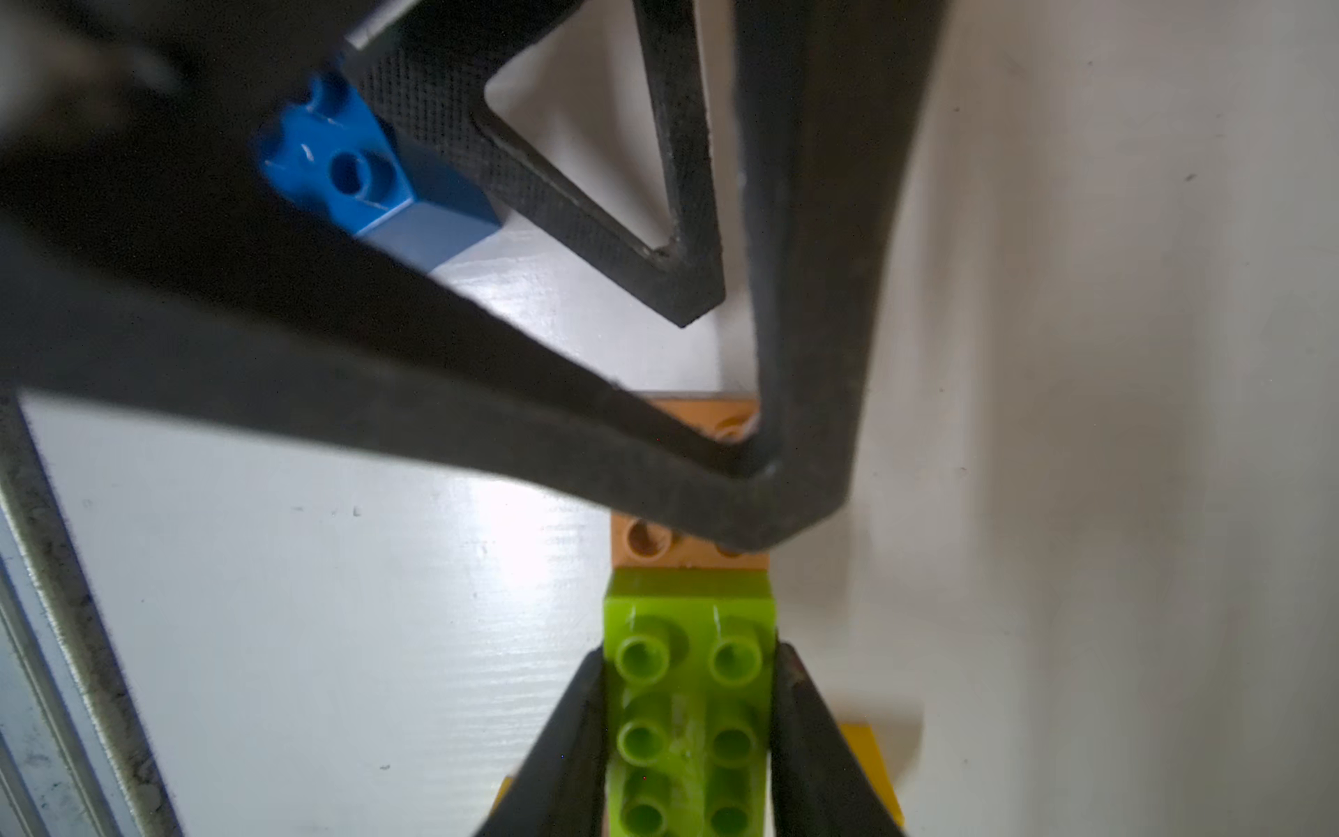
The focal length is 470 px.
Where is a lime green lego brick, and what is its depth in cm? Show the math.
Pixel: (690, 623)
Opposite edges: (607, 702), (770, 702)
Size in the image = 770 - 607 = 163 px
Actual size ≈ 2.9 cm
Depth = focal length · actual size / size in the image = 470 · 2.9 / 163 = 8.4 cm
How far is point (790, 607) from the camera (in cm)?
15.0
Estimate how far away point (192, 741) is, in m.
0.17
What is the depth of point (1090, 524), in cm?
14.2
